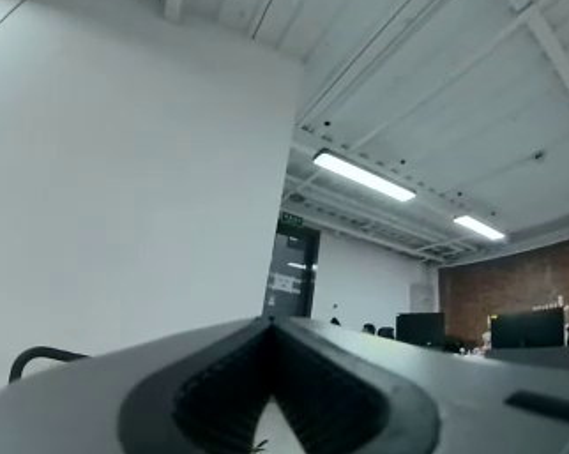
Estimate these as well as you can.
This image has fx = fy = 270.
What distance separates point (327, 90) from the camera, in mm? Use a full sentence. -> Point (327, 90) lies at roughly 1962 mm from the camera.
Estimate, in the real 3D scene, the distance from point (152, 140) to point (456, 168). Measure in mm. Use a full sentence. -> The estimated distance from point (456, 168) to point (152, 140) is 3005 mm.
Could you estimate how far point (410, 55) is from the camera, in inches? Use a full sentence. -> Seen from the camera, point (410, 55) lies at a depth of 59.2 in.
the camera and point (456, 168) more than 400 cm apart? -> No.
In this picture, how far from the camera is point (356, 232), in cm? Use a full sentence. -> The camera sees point (356, 232) at a depth of 454.8 cm.
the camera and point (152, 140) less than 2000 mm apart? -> Yes.
